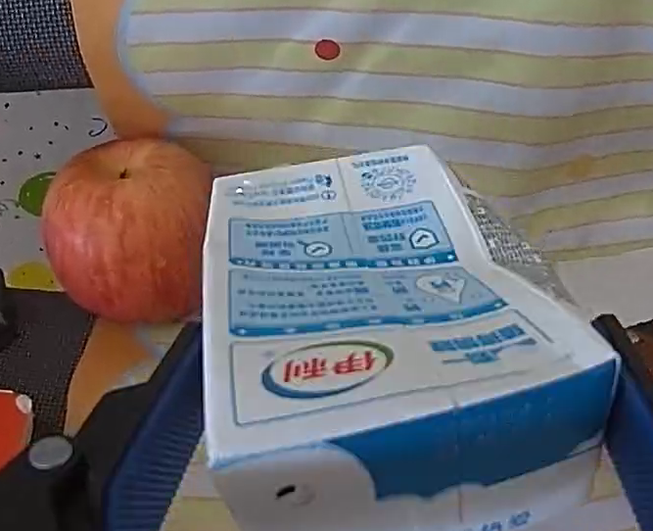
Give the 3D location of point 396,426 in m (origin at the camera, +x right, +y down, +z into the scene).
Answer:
(0.009, 0.022, 0.079)

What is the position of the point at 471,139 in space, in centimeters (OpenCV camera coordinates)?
(5.9, -5.1, 23.7)

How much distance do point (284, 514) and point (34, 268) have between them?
0.438 meters

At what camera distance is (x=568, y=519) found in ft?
0.551

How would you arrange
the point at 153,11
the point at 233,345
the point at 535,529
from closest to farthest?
the point at 233,345
the point at 535,529
the point at 153,11

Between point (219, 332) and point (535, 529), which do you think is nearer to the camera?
point (219, 332)

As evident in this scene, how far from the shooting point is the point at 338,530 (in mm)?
89

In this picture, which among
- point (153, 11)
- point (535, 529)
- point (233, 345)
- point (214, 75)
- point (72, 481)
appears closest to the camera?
point (72, 481)

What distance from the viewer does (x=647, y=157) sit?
25.5 centimetres

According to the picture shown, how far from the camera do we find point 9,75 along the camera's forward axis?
0.218 meters

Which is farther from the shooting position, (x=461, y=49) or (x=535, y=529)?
(x=461, y=49)

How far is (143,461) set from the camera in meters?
0.084

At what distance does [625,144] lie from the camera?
24.6 cm

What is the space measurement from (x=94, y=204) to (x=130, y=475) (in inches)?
6.01

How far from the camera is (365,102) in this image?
0.230m

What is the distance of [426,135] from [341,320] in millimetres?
156

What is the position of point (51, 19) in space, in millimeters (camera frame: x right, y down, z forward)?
(-108, -89, 200)

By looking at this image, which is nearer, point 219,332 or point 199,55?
point 219,332

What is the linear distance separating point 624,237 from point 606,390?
22.3cm

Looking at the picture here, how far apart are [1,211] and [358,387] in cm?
43.3

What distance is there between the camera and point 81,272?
215mm

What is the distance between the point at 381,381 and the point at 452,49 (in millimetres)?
159

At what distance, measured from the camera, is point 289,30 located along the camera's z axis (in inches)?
8.12
